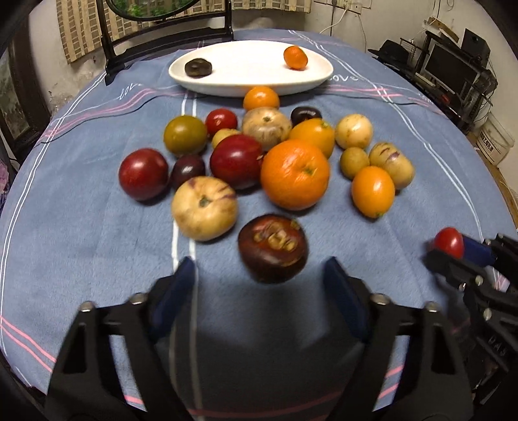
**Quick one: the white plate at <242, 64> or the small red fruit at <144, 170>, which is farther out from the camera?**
white plate

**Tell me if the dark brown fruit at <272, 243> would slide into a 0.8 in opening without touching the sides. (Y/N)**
N

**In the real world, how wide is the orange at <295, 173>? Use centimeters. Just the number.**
4.3

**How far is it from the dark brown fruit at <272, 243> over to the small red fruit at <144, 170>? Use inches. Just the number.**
3.9

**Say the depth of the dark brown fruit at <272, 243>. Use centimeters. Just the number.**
10.8

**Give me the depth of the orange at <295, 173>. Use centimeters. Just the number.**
11.3

